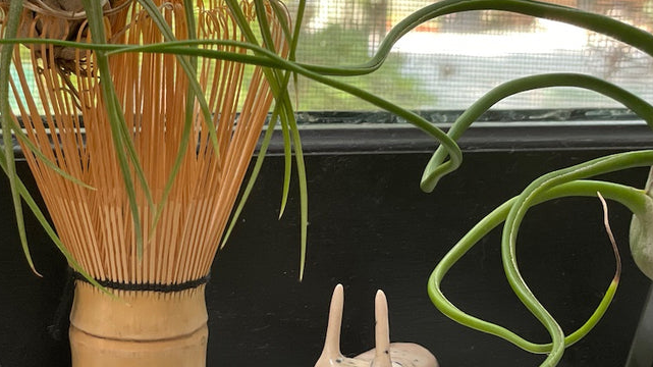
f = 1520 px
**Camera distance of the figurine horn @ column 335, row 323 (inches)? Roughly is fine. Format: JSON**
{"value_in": 14}

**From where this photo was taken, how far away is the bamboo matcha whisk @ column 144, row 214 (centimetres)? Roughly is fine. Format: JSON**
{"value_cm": 33}

